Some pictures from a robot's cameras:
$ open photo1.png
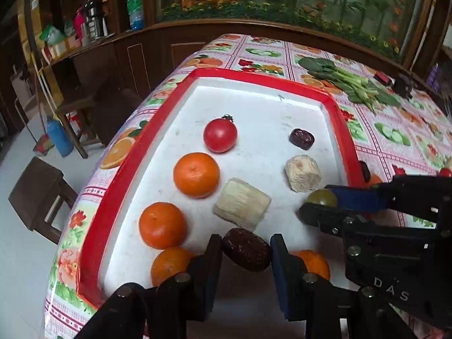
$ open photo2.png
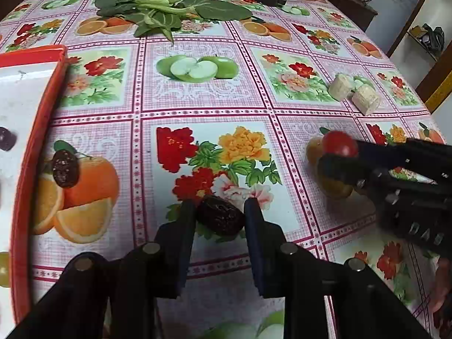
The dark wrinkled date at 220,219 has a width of 2 cm.
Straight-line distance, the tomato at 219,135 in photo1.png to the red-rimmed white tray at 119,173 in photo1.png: 9 cm.
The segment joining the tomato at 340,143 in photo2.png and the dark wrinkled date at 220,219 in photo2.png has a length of 11 cm.
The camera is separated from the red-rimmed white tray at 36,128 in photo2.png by 12 cm.
